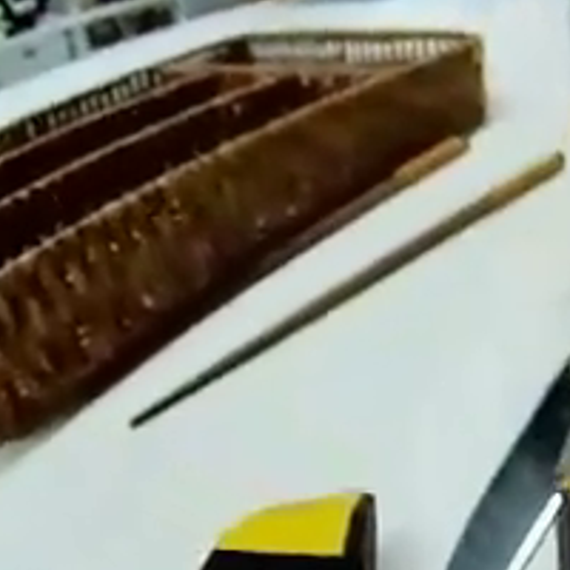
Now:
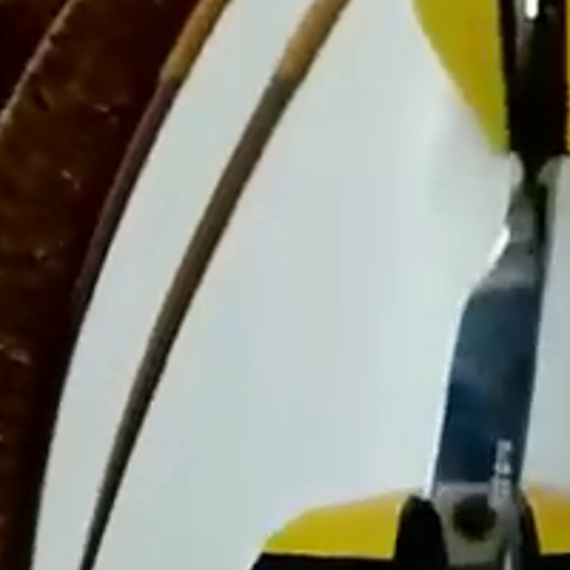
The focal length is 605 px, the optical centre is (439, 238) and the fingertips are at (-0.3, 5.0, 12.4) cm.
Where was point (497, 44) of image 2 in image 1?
out of view
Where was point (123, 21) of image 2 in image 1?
[375, 127]
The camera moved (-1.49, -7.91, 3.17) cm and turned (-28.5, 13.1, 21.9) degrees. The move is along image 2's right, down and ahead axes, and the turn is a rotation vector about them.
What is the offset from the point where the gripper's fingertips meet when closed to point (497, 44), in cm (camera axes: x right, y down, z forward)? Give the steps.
Match in image 1: out of view, so can't triangulate
Depth ≈ 14.0 cm
Right of the camera ≈ 1.4 cm
Down from the camera ≈ -4.7 cm
From the fingertips = (right, down, depth) - fingertips = (1.4, -4.7, 14.0) - (-0.3, 5.0, 12.4) = (1.7, -9.7, 1.6) cm
Would closing now pinch that exact spot? no
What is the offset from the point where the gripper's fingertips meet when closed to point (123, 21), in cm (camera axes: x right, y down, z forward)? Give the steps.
Match in image 1: (375, 127)
Lens distortion: too large to triangulate
Depth ≈ 18.3 cm
Right of the camera ≈ -11.2 cm
Down from the camera ≈ -7.7 cm
From the fingertips = (right, down, depth) - fingertips = (-11.2, -7.7, 18.3) - (-0.3, 5.0, 12.4) = (-10.9, -12.7, 5.9) cm
Would closing now pinch that exact spot? no
